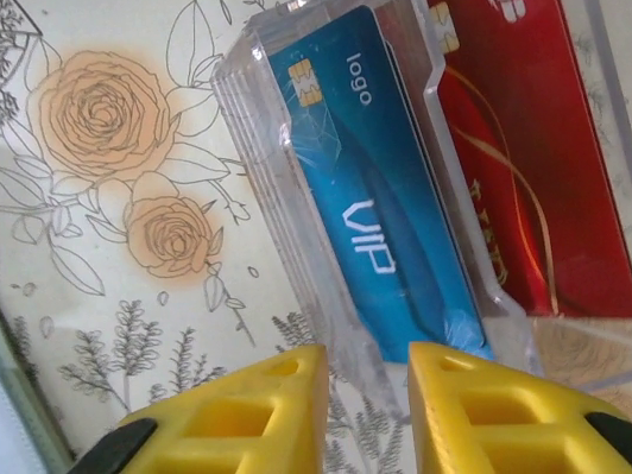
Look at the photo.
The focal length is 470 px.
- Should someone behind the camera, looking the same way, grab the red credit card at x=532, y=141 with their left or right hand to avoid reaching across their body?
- Right.
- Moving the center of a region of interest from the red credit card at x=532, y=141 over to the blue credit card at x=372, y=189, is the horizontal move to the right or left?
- Left.
